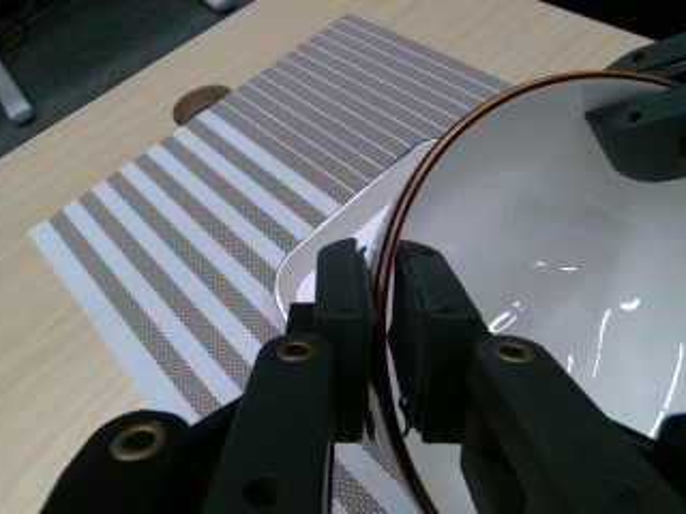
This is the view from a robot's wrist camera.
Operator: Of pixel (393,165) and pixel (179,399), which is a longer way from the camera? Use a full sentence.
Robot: As for pixel (393,165) and pixel (179,399), the farther away is pixel (393,165).
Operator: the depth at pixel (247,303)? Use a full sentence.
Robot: Pixel (247,303) is at a depth of 25.5 centimetres.
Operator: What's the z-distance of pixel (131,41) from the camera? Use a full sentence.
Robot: From the lens, pixel (131,41) is about 157.0 centimetres away.
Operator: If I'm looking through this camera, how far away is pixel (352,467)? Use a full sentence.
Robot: Pixel (352,467) sits 20.5 centimetres from the camera.
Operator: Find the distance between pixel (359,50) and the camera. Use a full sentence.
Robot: Measured from the camera, pixel (359,50) is 36.2 centimetres away.
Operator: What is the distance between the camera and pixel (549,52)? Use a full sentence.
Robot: Seen from the camera, pixel (549,52) lies at a depth of 33.5 centimetres.
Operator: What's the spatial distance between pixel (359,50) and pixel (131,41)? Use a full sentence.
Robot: The direct distance between pixel (359,50) and pixel (131,41) works out to 152.6 centimetres.
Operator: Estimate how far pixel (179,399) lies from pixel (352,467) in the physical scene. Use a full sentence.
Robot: The segment joining pixel (352,467) and pixel (179,399) has a length of 9.2 centimetres.
